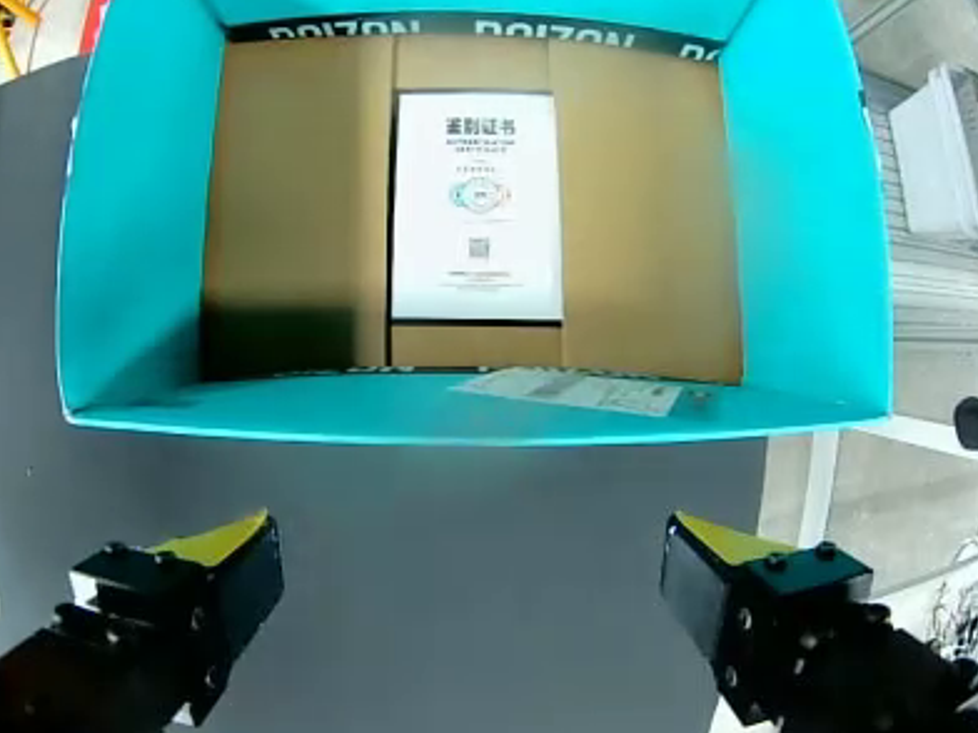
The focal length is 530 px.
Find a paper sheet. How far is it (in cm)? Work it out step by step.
Location: (477, 200)
Edge pixels: (392, 209), (560, 209)
Apparent span = 560 - 392 = 168 px
Physical span ≈ 11.3 cm
Depth = focal length · physical span / apparent span = 530 · 11.3 / 168 = 35.6 cm
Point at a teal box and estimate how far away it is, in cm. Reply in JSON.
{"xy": [123, 220], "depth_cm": 23.7}
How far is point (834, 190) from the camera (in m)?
0.229
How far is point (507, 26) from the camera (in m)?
0.325
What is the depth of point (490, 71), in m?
0.345
